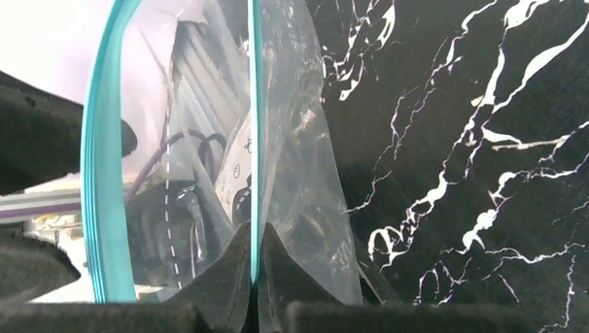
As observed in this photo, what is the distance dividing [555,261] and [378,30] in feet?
0.580

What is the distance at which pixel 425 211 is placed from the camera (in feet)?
0.904

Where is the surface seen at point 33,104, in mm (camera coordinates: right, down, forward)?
(-98, -24, 151)

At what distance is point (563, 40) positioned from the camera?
0.207 metres

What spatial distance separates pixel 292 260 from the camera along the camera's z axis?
10.5 cm

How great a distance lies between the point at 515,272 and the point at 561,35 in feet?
0.395

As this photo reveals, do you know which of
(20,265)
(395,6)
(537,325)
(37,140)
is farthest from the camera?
(395,6)

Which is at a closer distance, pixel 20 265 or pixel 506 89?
pixel 20 265

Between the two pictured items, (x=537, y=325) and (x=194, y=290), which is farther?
(x=537, y=325)

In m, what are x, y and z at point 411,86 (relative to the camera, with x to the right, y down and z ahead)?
(0.074, -0.051, 0.278)

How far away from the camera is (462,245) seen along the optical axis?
0.256m

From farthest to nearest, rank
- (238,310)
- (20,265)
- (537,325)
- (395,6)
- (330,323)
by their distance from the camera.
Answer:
(395,6), (537,325), (20,265), (238,310), (330,323)

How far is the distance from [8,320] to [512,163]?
241 millimetres

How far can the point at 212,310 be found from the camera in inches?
2.89

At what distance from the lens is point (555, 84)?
0.211 meters

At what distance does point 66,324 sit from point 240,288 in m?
0.057

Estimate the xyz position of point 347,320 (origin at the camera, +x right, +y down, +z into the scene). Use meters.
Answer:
(0.004, 0.012, 0.033)

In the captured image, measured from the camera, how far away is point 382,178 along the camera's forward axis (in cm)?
30.3

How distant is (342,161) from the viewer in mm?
336

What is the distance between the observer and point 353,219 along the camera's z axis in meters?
0.331

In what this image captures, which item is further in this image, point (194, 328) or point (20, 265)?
point (20, 265)

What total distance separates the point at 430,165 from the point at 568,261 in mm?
89

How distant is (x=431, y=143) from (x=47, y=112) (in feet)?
0.697
